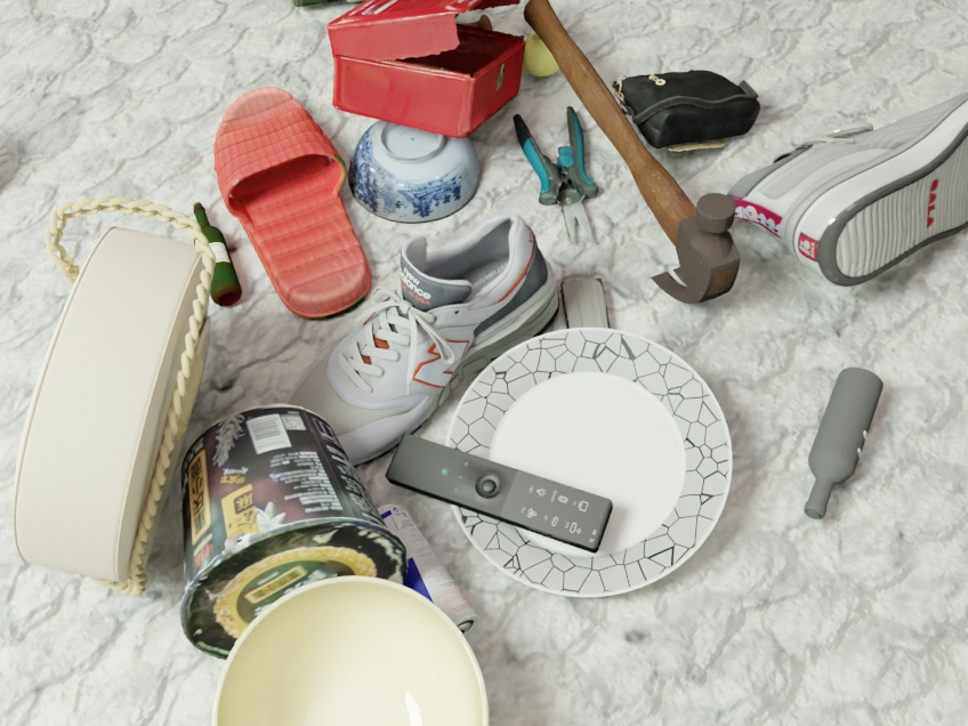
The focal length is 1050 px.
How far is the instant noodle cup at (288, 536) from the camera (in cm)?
65.2
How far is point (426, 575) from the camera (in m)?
0.655
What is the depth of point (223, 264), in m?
0.831
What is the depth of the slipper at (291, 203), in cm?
85.6
